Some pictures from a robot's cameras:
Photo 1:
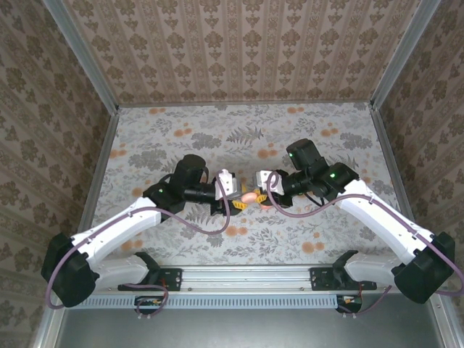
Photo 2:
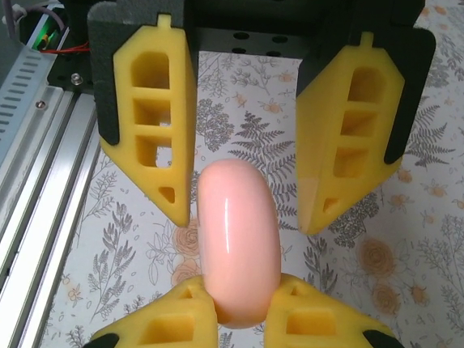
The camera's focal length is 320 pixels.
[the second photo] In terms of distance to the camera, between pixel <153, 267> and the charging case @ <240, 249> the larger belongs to pixel <153, 267>.
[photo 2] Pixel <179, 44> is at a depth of 3 in.
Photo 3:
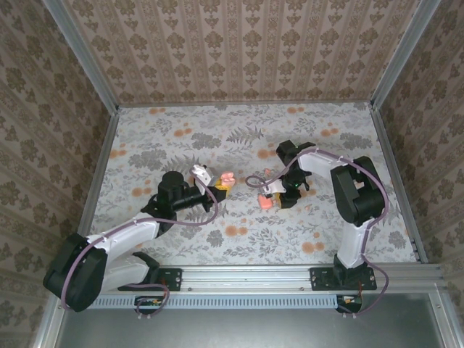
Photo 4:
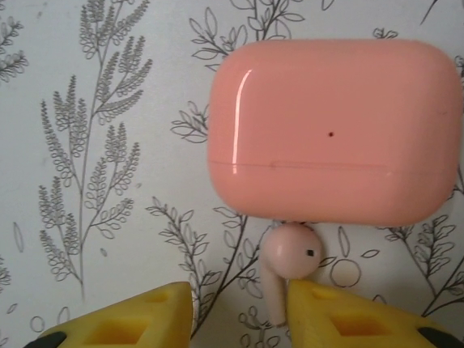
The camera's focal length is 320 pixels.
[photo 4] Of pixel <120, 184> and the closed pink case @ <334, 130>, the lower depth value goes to the closed pink case @ <334, 130>.
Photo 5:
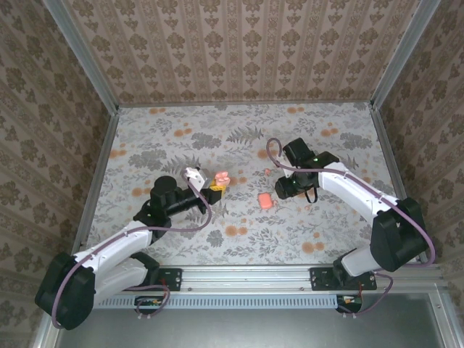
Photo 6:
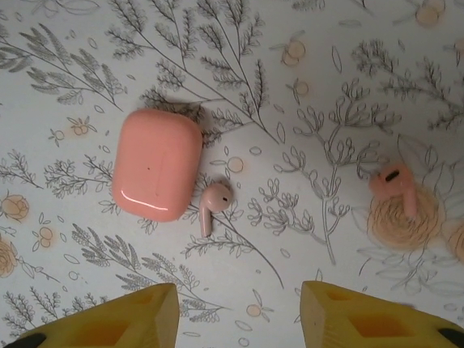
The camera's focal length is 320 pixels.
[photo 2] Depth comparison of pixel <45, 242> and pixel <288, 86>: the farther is pixel <288, 86>.
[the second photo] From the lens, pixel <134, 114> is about 4 in away.
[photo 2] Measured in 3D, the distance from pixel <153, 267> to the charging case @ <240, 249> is 10 in.
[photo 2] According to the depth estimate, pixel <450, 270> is 13 in from the camera.
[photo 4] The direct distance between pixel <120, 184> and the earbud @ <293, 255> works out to 2 in.
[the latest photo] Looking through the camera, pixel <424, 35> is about 6 in away.
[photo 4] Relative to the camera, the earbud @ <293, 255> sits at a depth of 3 in.
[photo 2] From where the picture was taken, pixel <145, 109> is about 4 in away.
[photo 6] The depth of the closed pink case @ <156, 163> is 6 in.
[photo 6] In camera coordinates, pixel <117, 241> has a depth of 8 in.
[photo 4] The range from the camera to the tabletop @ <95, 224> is 4 in.
